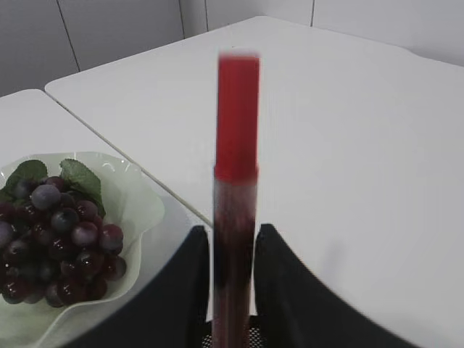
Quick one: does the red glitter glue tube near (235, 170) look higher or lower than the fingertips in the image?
Higher
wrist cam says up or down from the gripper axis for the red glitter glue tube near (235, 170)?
Up
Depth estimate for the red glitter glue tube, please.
Around 9.7 centimetres
